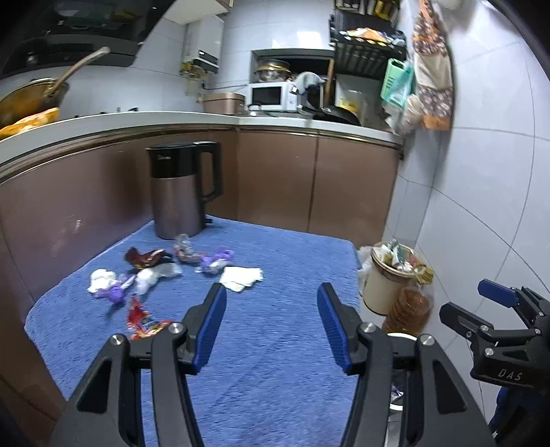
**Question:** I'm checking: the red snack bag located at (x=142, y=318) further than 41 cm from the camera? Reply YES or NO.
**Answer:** NO

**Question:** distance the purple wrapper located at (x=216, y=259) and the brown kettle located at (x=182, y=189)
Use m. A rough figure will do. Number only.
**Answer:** 0.20

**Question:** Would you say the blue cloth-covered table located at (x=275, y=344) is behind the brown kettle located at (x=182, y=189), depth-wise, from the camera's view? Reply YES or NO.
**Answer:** NO

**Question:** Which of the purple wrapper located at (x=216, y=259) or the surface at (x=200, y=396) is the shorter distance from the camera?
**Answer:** surface at (x=200, y=396)

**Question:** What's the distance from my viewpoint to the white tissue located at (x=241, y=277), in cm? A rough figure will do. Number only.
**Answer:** 38

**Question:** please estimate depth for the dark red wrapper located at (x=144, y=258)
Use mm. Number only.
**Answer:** 352

